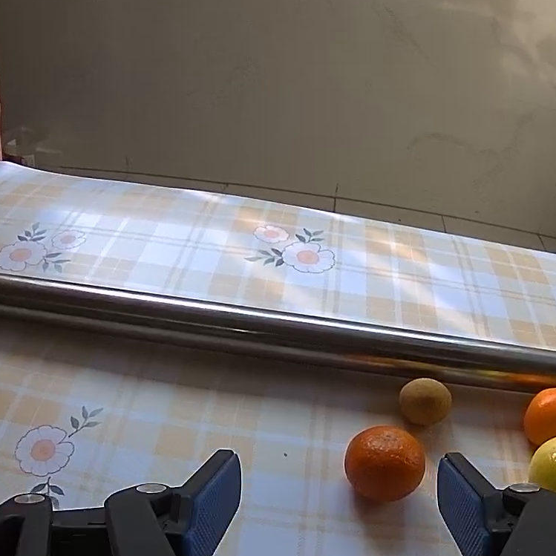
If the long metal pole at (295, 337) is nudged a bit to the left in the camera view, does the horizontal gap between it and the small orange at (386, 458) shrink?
no
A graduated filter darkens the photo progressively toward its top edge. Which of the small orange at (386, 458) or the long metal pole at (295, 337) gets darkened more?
the long metal pole
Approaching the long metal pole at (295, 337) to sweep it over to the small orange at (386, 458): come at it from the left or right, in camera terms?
left
